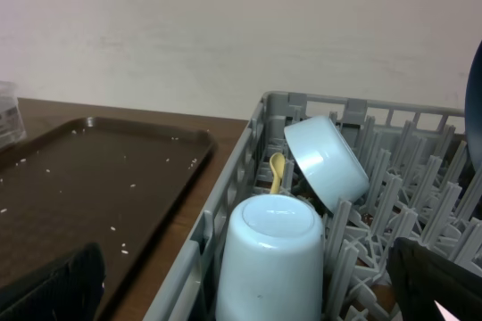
In the pointing direction, the distance still to close between the jaws and the white bowl at (327, 160) is 7.4 in.
To grasp the spoon at (277, 159), the jaws have to slide right.
Centering the tool tip on the dark brown serving tray at (91, 187) calls for a sideways translation of 8.2 in to the left.
